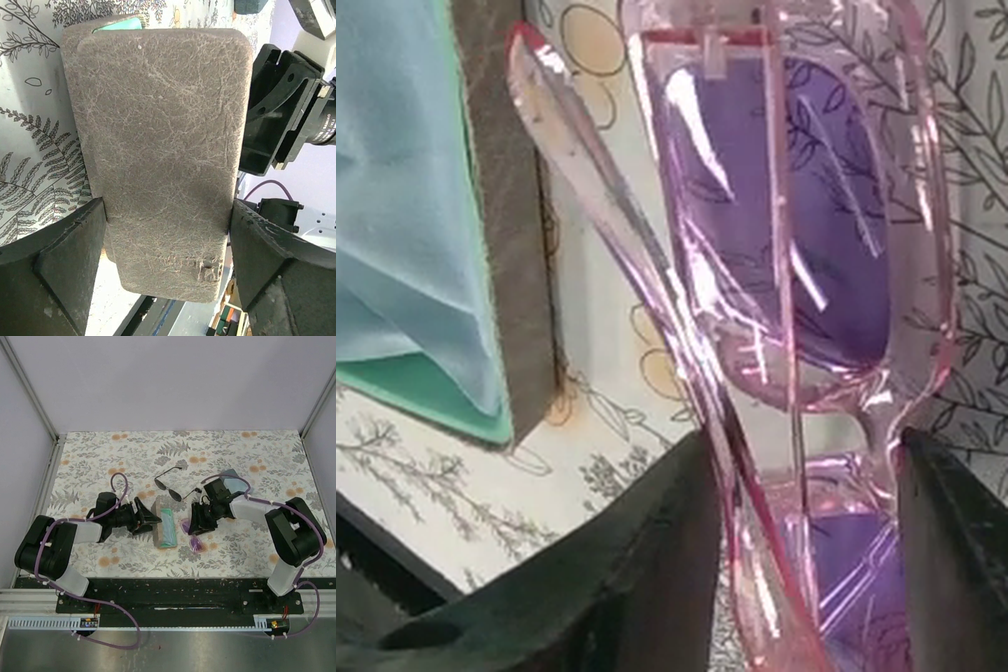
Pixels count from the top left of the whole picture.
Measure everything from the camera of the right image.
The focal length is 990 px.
- Depth to the purple-lensed sunglasses located at (x=793, y=254), please. Tell me briefly.
- Depth: 138 millimeters.
- What's the camera depth reading for the point at (x=640, y=375)? Tell me briefly.
- Estimated at 187 millimeters.
- The point at (x=796, y=354) is less than 300 millimeters from camera, true?
- Yep.
